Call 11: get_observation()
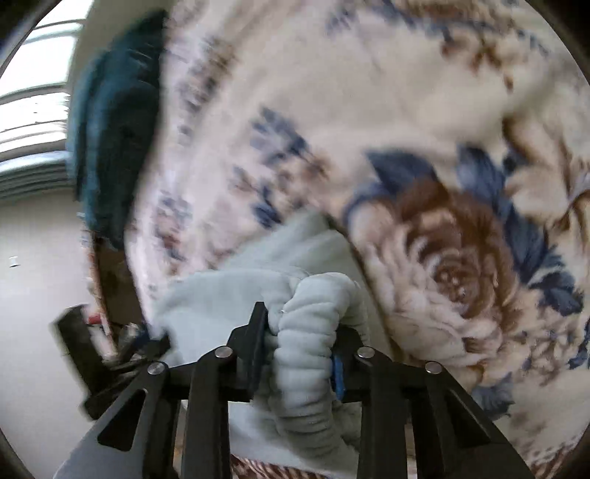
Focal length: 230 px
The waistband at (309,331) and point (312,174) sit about 15 cm from each other.
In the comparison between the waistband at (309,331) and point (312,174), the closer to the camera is the waistband at (309,331).
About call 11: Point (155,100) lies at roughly 40 cm from the camera.
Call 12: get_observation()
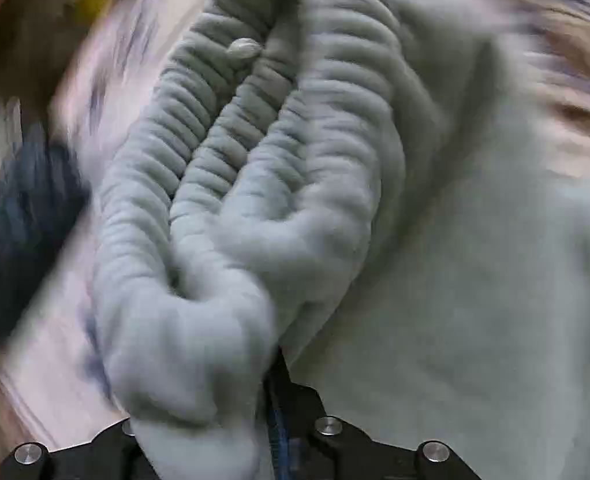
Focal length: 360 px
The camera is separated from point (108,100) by 38 cm.
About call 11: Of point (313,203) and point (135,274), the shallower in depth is point (313,203).
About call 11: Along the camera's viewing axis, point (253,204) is 25 cm out.
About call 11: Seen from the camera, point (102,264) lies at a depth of 119 cm.
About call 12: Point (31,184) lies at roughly 32 cm from the camera.
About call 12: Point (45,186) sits 32 cm from the camera.
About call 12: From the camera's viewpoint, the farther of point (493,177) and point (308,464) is point (493,177).
